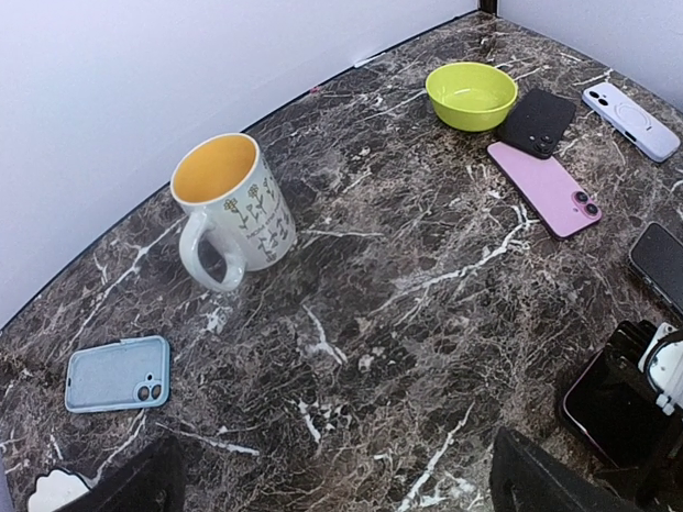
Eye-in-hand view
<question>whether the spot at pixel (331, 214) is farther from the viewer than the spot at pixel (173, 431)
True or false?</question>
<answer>true</answer>
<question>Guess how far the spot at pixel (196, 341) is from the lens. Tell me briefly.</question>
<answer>The range from the camera to the spot at pixel (196, 341) is 35.9 cm.</answer>
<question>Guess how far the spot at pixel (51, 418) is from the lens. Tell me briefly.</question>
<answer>The distance between the lens and the spot at pixel (51, 418) is 33.7 cm.</answer>
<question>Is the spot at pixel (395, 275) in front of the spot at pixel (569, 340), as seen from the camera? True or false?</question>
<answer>false</answer>
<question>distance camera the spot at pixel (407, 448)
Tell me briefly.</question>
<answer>In this image, the depth of the spot at pixel (407, 448) is roughly 27.2 cm.</answer>
